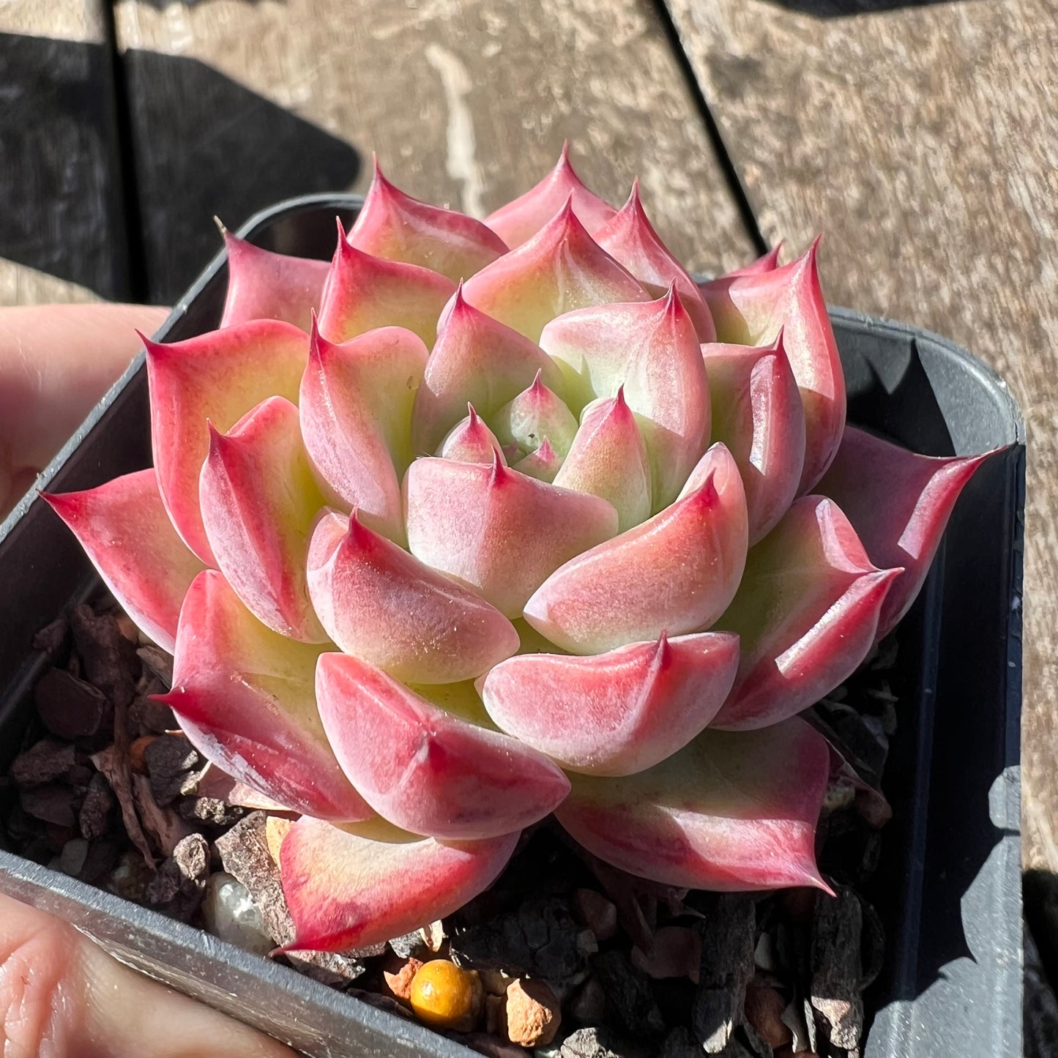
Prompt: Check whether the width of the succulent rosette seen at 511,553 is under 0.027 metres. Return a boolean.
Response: False

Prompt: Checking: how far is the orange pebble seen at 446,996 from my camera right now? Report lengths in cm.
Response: 11.6

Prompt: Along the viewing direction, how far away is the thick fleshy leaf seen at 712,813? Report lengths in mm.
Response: 107

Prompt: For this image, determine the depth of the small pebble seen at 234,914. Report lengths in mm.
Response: 120

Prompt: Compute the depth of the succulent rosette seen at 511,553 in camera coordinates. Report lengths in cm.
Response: 10.3

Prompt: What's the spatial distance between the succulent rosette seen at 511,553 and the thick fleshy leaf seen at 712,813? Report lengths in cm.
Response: 2.4

